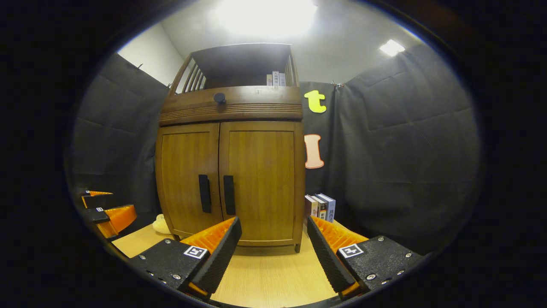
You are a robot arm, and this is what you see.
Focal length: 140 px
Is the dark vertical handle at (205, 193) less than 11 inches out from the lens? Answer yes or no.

No

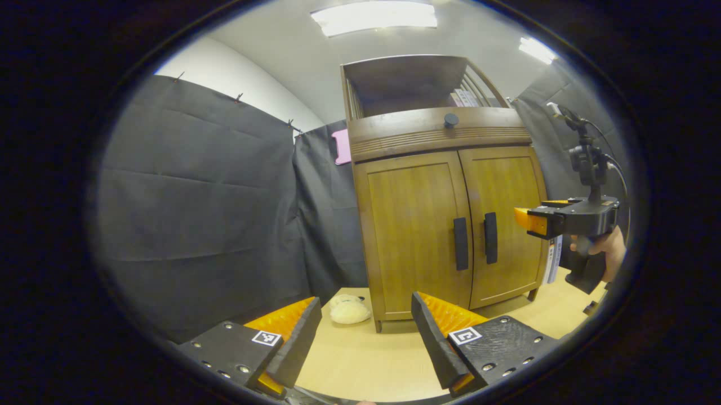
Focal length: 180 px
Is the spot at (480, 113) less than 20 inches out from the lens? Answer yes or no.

Yes

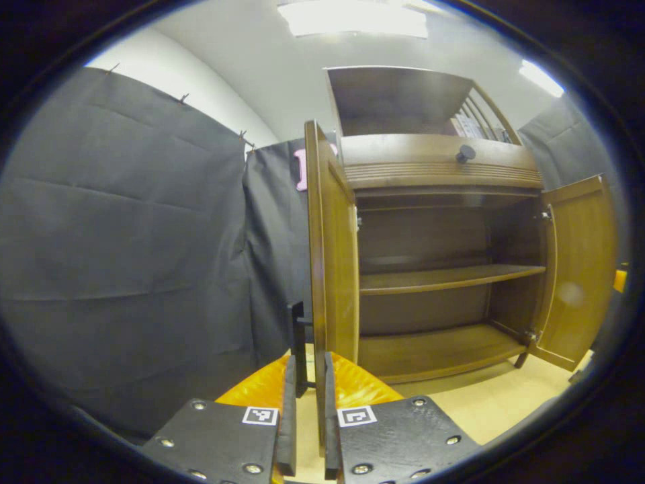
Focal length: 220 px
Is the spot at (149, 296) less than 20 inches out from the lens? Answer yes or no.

Yes

